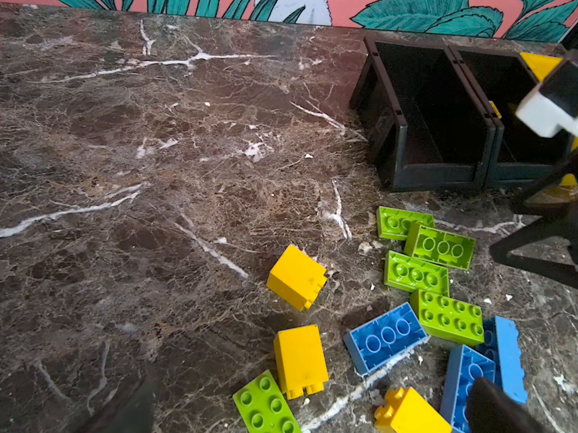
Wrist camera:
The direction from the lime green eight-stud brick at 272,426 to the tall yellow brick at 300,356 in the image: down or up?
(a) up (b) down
a
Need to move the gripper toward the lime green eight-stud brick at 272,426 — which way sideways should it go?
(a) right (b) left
b
